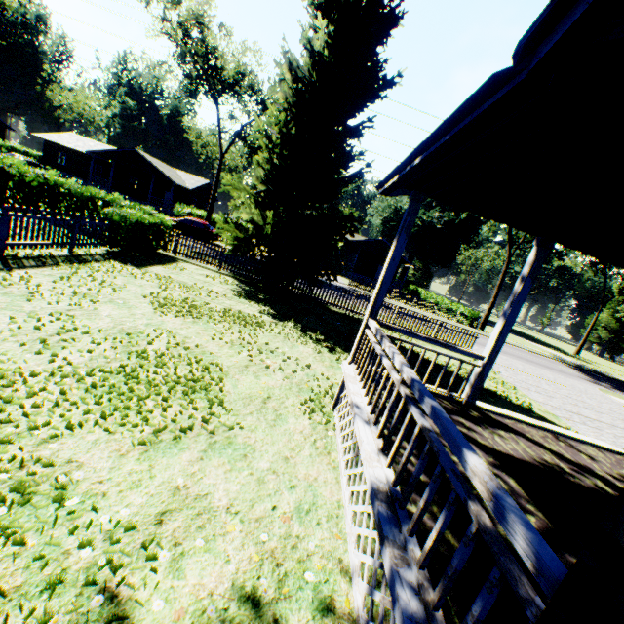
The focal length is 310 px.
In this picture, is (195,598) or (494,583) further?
(195,598)

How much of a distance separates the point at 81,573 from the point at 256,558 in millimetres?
1458

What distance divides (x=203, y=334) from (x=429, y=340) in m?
5.38

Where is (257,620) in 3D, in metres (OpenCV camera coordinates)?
(-0.45, 2.57, 2.59)

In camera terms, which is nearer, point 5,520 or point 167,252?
point 5,520

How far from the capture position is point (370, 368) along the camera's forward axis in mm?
4980

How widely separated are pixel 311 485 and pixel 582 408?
1621 centimetres

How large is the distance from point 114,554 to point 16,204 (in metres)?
20.5

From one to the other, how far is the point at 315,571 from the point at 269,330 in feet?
24.2

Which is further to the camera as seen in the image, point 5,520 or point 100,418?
point 100,418

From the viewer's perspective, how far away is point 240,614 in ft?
8.51

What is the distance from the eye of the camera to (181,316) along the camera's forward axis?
28.4ft

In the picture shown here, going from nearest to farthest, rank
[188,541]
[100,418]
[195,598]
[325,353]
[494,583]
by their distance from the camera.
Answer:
[494,583], [195,598], [188,541], [100,418], [325,353]

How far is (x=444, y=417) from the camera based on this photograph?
2.56 m

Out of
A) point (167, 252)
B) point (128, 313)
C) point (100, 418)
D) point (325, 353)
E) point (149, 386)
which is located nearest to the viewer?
point (100, 418)

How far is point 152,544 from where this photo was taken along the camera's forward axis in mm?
2883

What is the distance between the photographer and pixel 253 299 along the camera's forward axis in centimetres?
1328

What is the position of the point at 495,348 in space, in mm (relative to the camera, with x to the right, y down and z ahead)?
(3571, 710, 6062)

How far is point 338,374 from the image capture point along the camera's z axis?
8375mm

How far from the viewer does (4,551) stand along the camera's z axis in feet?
8.13

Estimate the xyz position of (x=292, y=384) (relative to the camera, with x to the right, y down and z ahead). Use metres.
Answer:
(-0.44, 1.61, 6.91)

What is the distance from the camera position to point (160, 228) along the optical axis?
1518 cm

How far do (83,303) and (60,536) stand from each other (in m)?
6.03
